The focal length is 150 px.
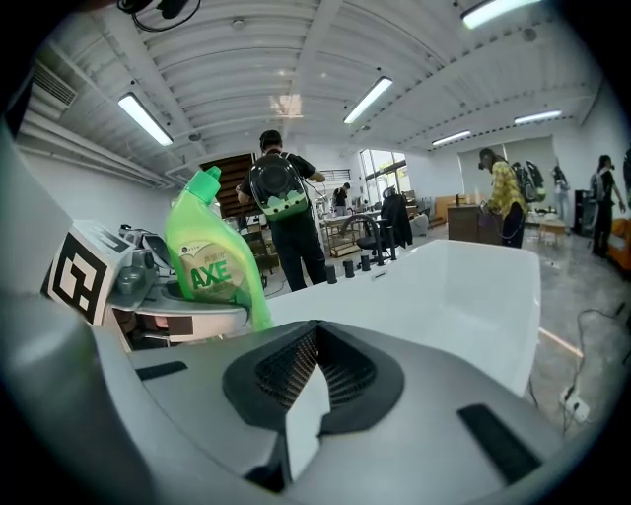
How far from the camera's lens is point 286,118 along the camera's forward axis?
2078mm

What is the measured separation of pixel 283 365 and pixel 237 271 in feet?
0.34

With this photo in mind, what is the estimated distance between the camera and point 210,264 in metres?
0.12

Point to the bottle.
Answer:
[211,262]

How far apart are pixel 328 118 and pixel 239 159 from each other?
227.6cm

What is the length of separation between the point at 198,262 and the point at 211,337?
0.233 ft

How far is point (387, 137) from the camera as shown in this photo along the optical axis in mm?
3325

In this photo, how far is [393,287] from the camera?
74.4cm

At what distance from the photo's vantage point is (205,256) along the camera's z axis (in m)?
0.12

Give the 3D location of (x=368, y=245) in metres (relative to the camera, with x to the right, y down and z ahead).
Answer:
(0.648, -0.047, 1.859)

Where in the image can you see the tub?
[463,286]

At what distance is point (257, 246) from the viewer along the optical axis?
9.651ft

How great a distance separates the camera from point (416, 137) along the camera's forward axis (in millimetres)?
3184

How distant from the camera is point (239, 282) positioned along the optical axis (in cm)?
13.8

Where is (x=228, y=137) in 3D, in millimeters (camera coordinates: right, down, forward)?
(-1832, -2274, 2354)

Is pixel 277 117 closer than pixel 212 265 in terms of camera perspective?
No

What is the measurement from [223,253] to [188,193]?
0.07m

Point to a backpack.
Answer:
(282, 211)

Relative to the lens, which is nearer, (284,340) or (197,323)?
(284,340)

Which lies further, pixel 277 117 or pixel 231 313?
pixel 277 117
